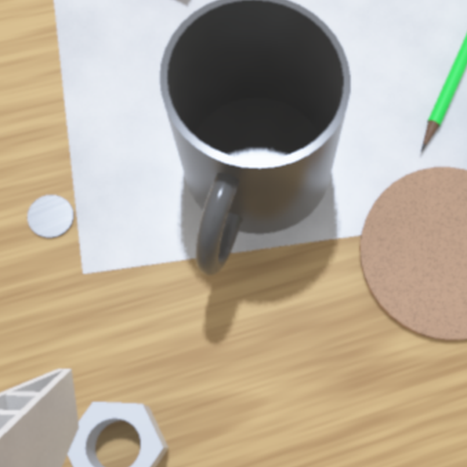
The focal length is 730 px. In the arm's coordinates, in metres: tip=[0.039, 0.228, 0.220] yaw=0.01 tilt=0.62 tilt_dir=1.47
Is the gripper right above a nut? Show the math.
Nut: at (90, 434)
Where the gripper would land if it went straight down: (276, 426)
Error right in the image ≈ -0.085 m
Error up in the image ≈ -0.006 m
Image right, in the arm's axes = (cos(yaw), sin(yaw)) = (cos(0.01), sin(0.01)) = (1.000, 0.010)
Image up, in the arm's axes = (-sin(yaw), cos(yaw)) = (-0.010, 1.000)
Move = error right × image right + error up × image up = -0.085 × (1.000, 0.010) + (-0.006) × (-0.010, 1.000) = (-0.085, -0.007) m
New position = tip + move = (0.039, 0.228) + (-0.085, -0.007) = (-0.046, 0.221) m
Length of the move = √((-0.085)² + (-0.007)²) = 0.085 m
Lined up (within 0.02 m)? 0.085 ≥ 0.02, so no
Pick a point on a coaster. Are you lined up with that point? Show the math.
Coaster: at (448, 253)
Where the gripper would land if it went straight down: (276, 426)
Error right in the image ≈ 0.087 m
Error up in the image ≈ 0.091 m
Image right, in the arm's axes = (cos(yaw), sin(yaw)) = (cos(0.01), sin(0.01)) = (1.000, 0.010)
Image up, in the arm's axes = (-sin(yaw), cos(yaw)) = (-0.010, 1.000)
Move = error right × image right + error up × image up = 0.087 × (1.000, 0.010) + 0.091 × (-0.010, 1.000) = (0.086, 0.092) m
New position = tip + move = (0.039, 0.228) + (0.086, 0.092) = (0.125, 0.320) m
Length of the move = √(0.086² + 0.092²) = 0.126 m
Lined up (within 0.02 m)? 0.126 ≥ 0.02, so no
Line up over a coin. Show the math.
Coin: at (50, 216)
Where the gripper would land if it went straight down: (276, 426)
Error right in the image ≈ -0.118 m
Error up in the image ≈ 0.102 m
Image right, in the arm's axes = (cos(yaw), sin(yaw)) = (cos(0.01), sin(0.01)) = (1.000, 0.010)
Image up, in the arm's axes = (-sin(yaw), cos(yaw)) = (-0.010, 1.000)
Move = error right × image right + error up × image up = -0.118 × (1.000, 0.010) + 0.102 × (-0.010, 1.000) = (-0.119, 0.101) m
New position = tip + move = (0.039, 0.228) + (-0.119, 0.101) = (-0.080, 0.329) m
Length of the move = √((-0.119)² + 0.101²) = 0.156 m
Lined up already (within 0.02 m)? 0.156 ≥ 0.02, so no
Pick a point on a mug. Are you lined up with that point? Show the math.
Mug: at (253, 108)
Where the gripper would land if it went straight down: (276, 426)
Error right in the image ≈ -0.018 m
Error up in the image ≈ 0.167 m
Image right, in the arm's axes = (cos(yaw), sin(yaw)) = (cos(0.01), sin(0.01)) = (1.000, 0.010)
Image up, in the arm's axes = (-sin(yaw), cos(yaw)) = (-0.010, 1.000)
Move = error right × image right + error up × image up = -0.018 × (1.000, 0.010) + 0.167 × (-0.010, 1.000) = (-0.020, 0.167) m
New position = tip + move = (0.039, 0.228) + (-0.020, 0.167) = (0.019, 0.395) m
Length of the move = √((-0.020)² + 0.167²) = 0.168 m
Lined up (within 0.02 m)? 0.168 ≥ 0.02, so no
